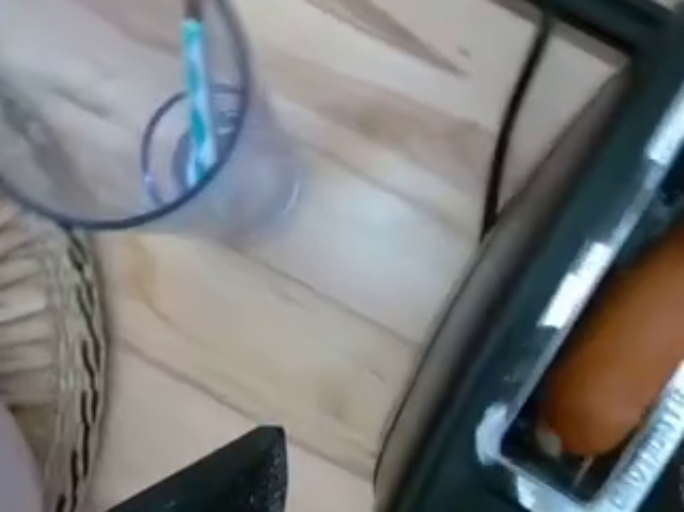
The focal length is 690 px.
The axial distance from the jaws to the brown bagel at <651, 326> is 7 centimeters.
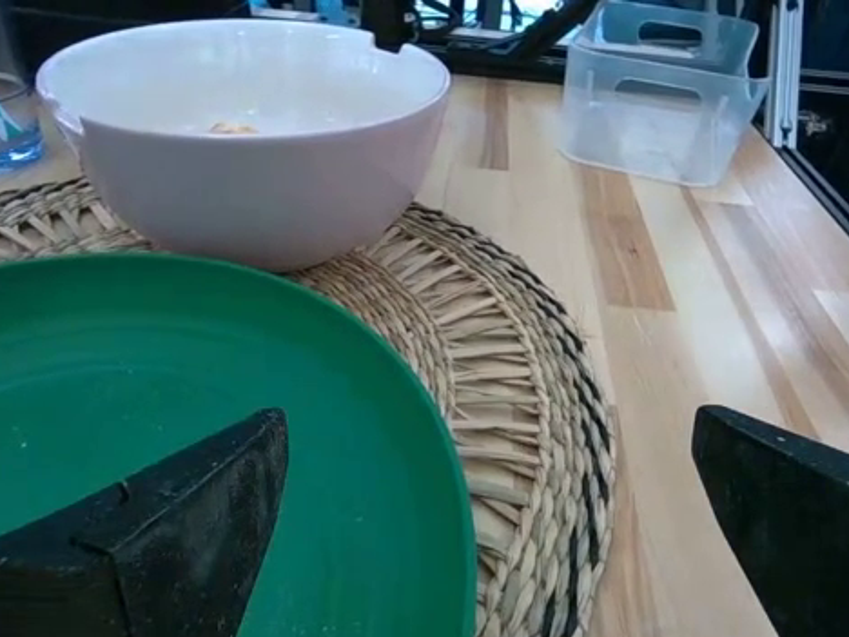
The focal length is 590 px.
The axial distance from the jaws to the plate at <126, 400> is 11 centimeters.
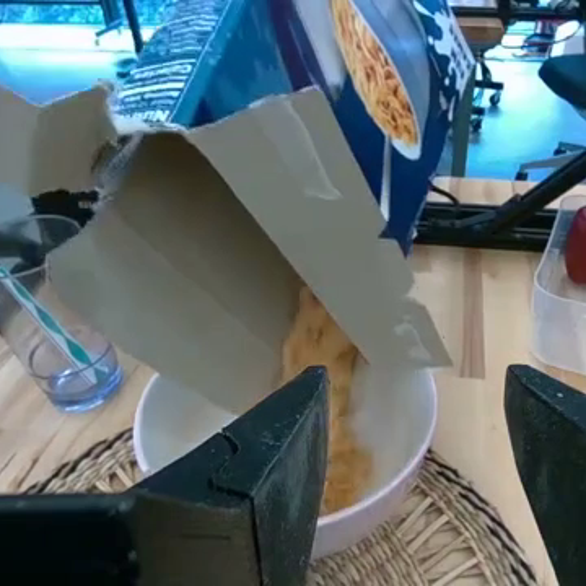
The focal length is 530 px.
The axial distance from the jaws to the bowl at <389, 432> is 22 centimeters.
